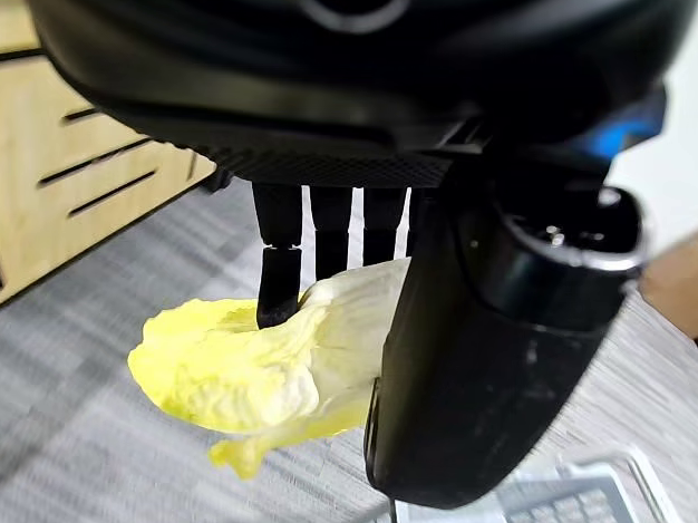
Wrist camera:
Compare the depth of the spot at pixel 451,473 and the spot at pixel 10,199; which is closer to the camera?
the spot at pixel 451,473
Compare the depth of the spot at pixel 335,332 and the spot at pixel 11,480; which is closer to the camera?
the spot at pixel 335,332
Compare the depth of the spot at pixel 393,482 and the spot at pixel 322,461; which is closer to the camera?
the spot at pixel 393,482
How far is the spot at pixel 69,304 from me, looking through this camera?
68 centimeters
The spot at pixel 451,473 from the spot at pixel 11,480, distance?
72 centimeters
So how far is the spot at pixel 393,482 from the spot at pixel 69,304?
81 centimeters
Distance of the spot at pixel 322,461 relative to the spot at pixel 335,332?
70 centimeters
